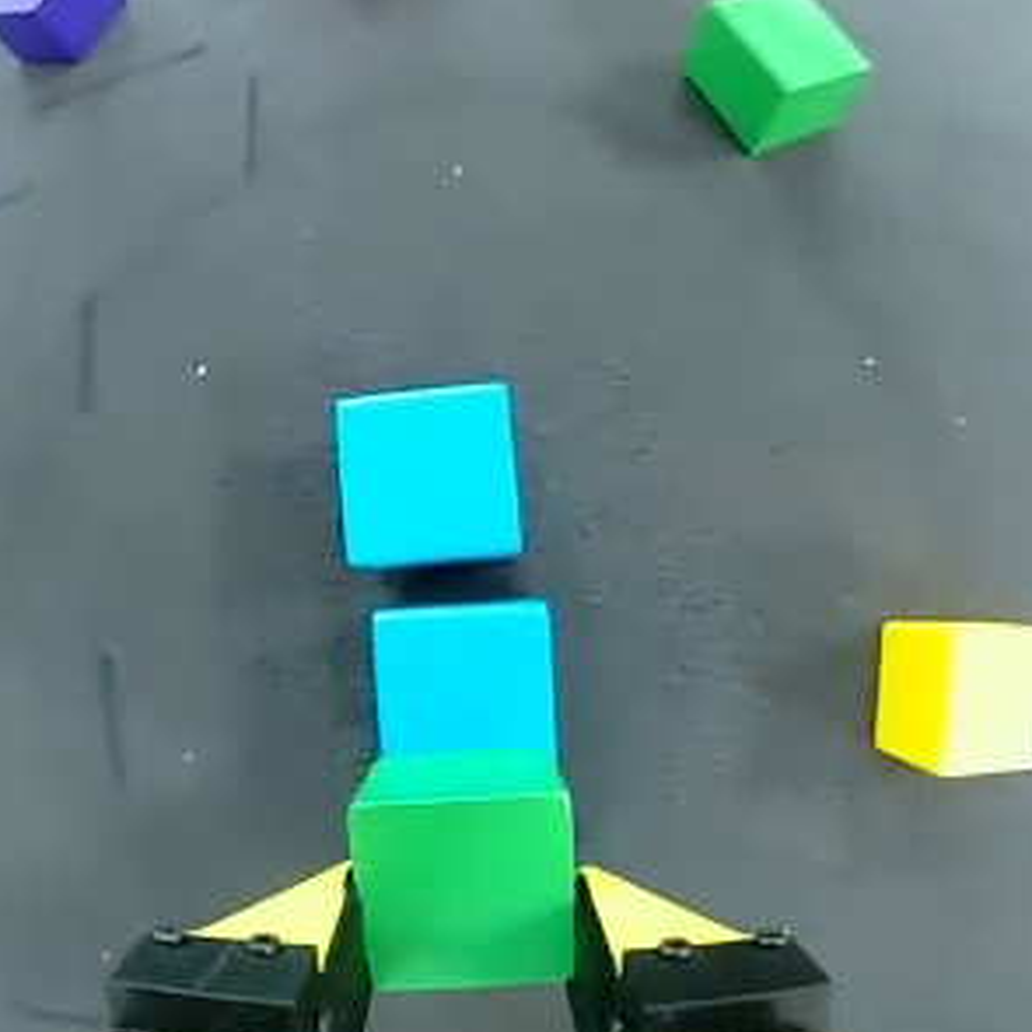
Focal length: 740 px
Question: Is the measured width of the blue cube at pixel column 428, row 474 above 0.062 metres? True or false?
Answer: False.

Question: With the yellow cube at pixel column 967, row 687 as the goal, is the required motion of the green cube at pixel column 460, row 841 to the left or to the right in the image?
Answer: Right.

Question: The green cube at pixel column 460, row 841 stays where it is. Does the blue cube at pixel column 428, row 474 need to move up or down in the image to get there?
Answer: Down.

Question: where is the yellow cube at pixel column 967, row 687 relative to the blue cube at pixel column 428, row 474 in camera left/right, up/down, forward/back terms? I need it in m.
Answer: Right by 0.103 metres, then down by 0.038 metres, then back by 0.005 metres.

